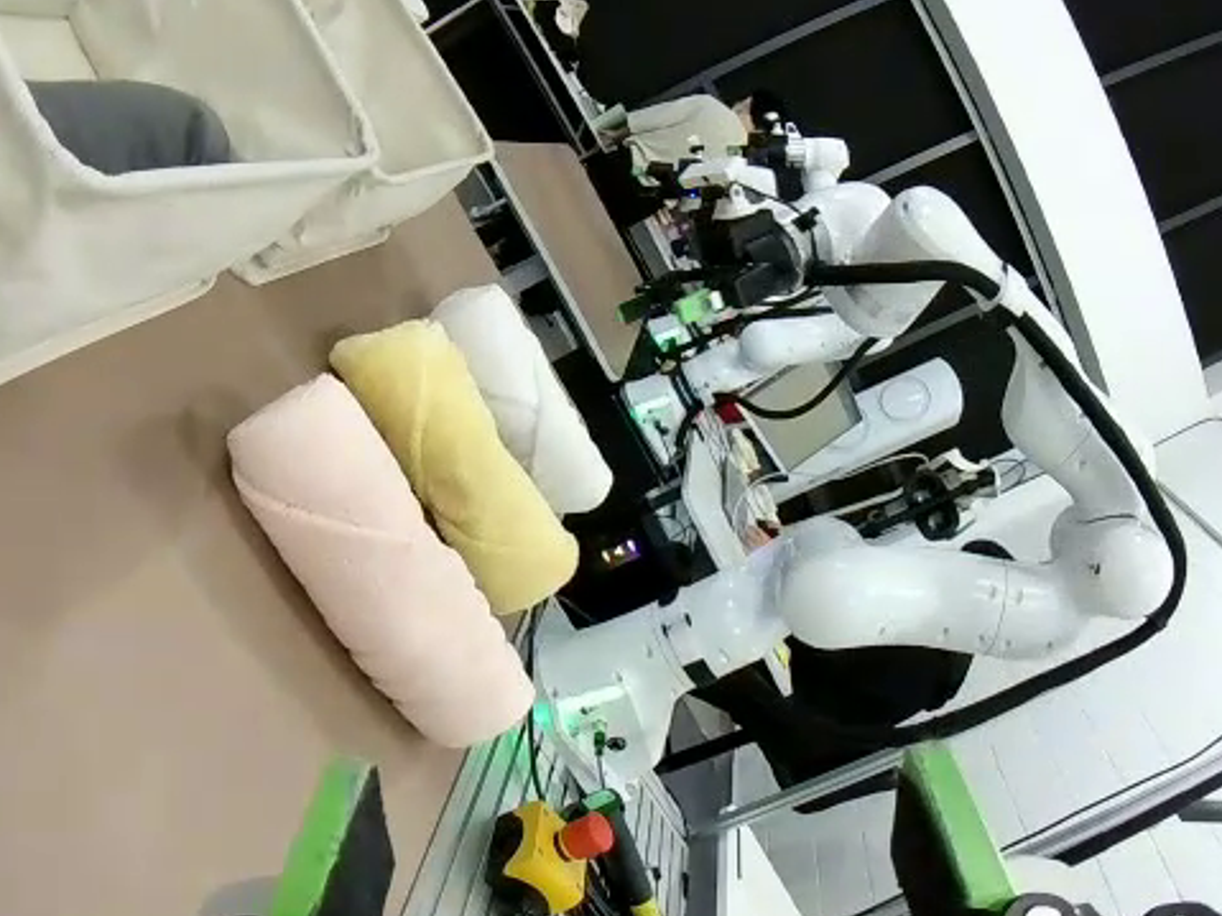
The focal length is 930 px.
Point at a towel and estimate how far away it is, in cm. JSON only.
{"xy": [320, 480], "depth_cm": 43.4}
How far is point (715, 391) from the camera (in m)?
2.123
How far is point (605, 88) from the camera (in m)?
4.319
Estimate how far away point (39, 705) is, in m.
0.285
